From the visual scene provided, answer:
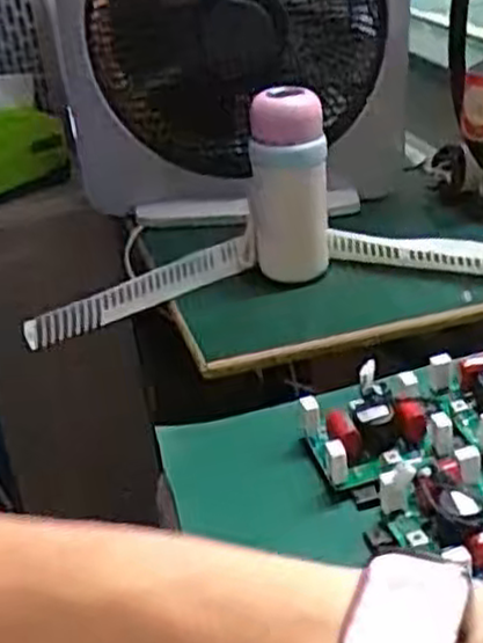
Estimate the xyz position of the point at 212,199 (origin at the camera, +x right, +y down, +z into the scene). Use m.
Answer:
(-0.034, -0.144, 1.008)

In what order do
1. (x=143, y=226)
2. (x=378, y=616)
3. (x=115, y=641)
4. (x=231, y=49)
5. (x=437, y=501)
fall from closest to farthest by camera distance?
(x=378, y=616) < (x=115, y=641) < (x=437, y=501) < (x=143, y=226) < (x=231, y=49)

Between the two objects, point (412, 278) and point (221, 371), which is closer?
point (221, 371)

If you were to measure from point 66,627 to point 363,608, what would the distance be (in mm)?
109

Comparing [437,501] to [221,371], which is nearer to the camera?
[437,501]

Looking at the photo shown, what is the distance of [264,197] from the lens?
817mm

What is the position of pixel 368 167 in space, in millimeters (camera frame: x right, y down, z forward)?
(158, -191, 1041)

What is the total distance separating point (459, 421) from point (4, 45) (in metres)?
0.919

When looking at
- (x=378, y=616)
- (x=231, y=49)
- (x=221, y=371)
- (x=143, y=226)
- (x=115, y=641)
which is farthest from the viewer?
(x=231, y=49)

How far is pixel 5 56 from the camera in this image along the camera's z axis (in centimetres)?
122.7

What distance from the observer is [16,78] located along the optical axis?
1147mm

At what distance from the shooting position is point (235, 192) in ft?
3.269

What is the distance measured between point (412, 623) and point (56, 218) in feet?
2.994

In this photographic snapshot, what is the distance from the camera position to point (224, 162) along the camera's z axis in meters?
1.019

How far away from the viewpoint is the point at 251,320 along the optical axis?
2.797 feet

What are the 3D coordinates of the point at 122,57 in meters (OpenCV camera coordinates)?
(-0.153, -0.341, 1.098)

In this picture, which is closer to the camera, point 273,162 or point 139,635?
point 139,635

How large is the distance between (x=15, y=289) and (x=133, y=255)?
0.756ft

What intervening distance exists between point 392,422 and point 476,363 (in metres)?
0.088

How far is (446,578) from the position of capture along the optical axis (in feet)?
0.950

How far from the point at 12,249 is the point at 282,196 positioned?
0.483m

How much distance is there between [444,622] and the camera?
0.278m

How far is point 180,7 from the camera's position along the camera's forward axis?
3.315ft
